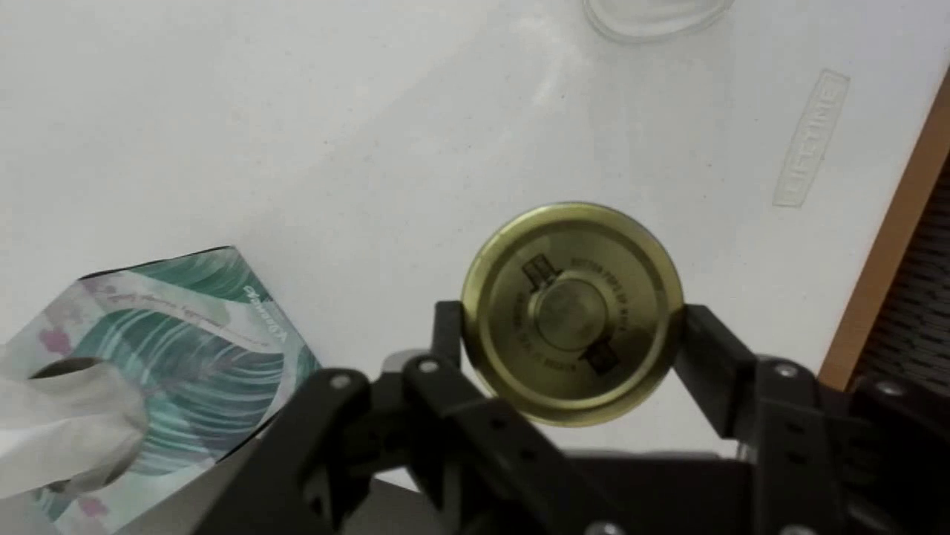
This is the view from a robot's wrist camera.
Would the word LIFETIME go between two walls 1 centimetre apart? Answer yes or no.
No
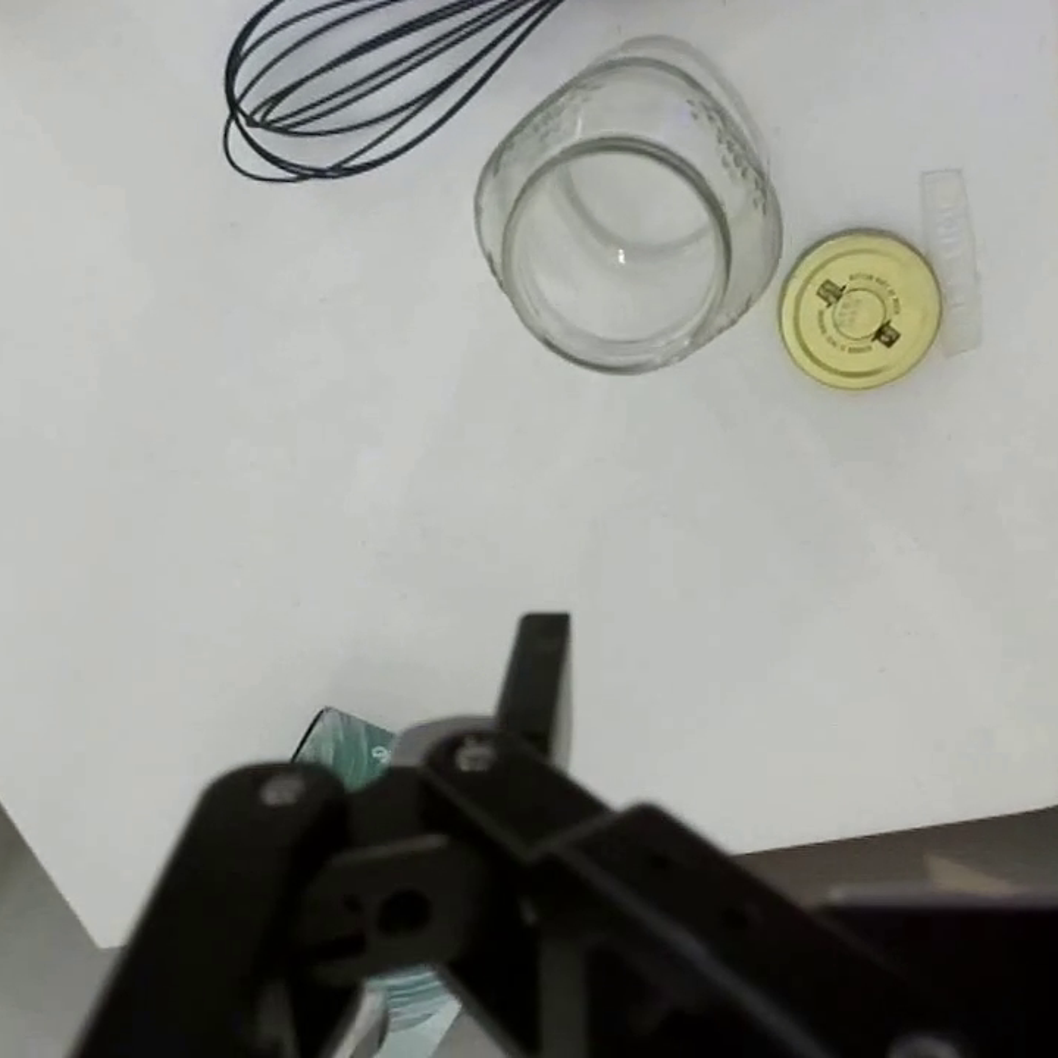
Would the yellow-green lid go between two walls 10 centimetres apart? Answer yes or no.
Yes
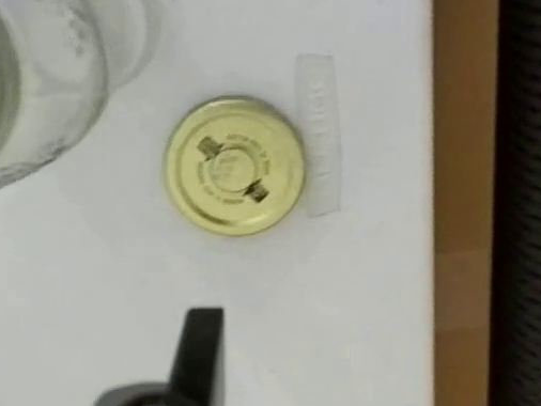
Would the lid go between two walls 3 centimetres apart? Answer yes or no.
No
